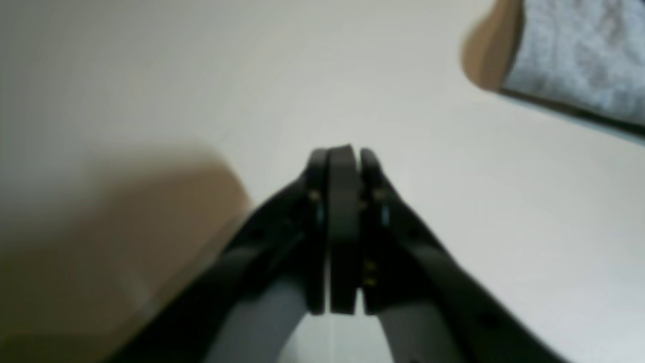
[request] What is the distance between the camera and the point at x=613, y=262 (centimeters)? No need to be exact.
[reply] about 15 centimeters
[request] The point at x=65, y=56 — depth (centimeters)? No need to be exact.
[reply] about 20 centimeters
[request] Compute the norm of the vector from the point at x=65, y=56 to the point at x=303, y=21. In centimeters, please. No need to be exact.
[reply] about 12 centimeters
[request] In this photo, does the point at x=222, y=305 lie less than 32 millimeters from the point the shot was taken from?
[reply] nope
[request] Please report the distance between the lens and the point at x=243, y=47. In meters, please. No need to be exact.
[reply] about 0.20 meters
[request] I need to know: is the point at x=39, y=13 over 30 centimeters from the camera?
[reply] nope
